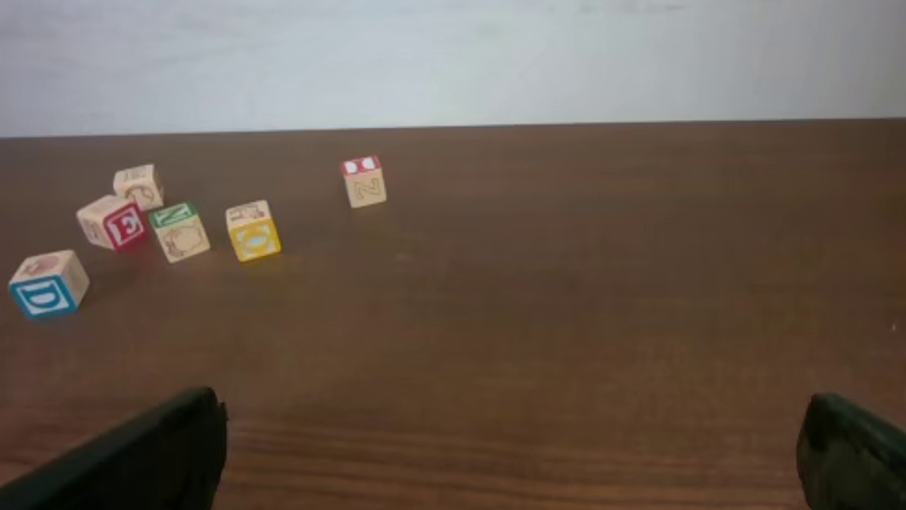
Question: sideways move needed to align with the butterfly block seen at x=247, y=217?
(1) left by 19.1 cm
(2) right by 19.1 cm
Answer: 1

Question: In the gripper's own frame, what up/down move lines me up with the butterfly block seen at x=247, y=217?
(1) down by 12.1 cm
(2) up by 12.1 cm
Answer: 1

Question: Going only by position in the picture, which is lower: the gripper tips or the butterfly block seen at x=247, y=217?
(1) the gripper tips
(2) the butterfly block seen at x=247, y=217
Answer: 1

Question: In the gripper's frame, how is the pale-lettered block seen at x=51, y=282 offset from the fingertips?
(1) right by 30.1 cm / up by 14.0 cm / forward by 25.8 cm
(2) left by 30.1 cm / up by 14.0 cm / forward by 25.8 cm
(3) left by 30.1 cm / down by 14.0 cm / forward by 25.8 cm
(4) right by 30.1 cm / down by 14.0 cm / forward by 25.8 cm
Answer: 3

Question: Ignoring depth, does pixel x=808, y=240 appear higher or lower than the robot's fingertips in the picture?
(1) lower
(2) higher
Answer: 2

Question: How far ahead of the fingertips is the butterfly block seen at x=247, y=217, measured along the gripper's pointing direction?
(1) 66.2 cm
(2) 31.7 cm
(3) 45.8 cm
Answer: 2

